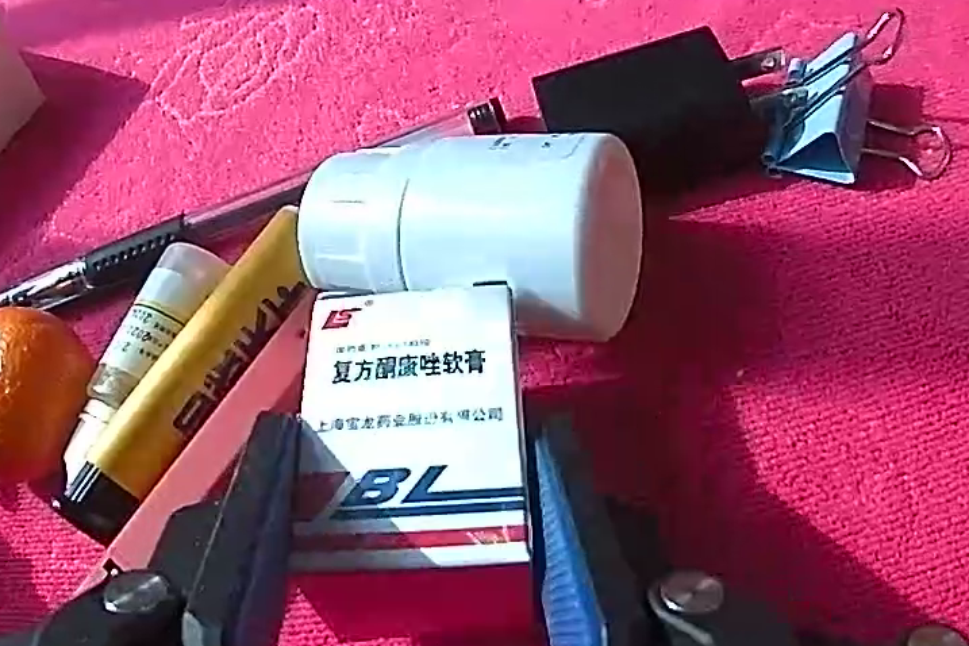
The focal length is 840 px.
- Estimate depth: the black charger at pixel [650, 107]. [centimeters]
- about 15.6 centimeters
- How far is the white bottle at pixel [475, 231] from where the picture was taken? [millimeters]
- about 132 millimeters
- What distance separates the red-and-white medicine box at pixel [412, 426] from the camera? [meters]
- about 0.113 meters
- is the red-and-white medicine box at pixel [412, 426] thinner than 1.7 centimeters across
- no
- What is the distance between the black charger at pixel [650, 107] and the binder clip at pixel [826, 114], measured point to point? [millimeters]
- about 35 millimeters
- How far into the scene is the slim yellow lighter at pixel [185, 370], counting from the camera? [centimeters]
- about 15.1 centimeters
